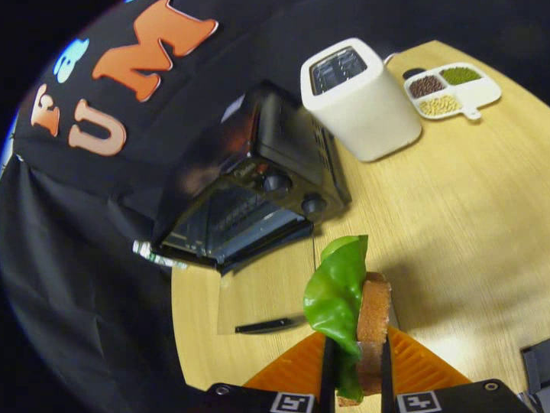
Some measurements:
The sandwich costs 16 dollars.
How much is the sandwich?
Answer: The sandwich costs 16 dollars.
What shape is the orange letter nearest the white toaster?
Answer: Like a letter M
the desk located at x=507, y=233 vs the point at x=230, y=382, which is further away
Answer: the point at x=230, y=382
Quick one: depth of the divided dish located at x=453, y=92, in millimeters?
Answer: about 292 mm
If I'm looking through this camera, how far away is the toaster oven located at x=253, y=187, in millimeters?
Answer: about 309 mm
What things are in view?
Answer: Toaster oven, white toaster, divided dish, bread, lettuce, table, letters
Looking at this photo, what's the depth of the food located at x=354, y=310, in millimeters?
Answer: about 118 mm
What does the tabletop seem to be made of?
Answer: It seems to be made of light wood.
